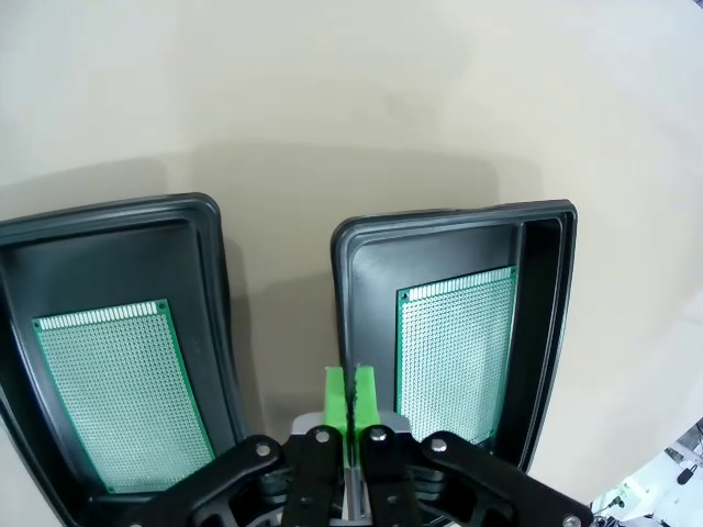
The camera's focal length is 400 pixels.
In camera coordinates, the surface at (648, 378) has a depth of 32.5 cm.
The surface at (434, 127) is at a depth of 19.3 cm.
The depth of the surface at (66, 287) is 15.7 cm.
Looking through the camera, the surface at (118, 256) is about 16.2 cm away.
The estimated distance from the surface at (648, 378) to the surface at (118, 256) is 46.8 cm.
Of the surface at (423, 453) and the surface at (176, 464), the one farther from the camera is the surface at (176, 464).
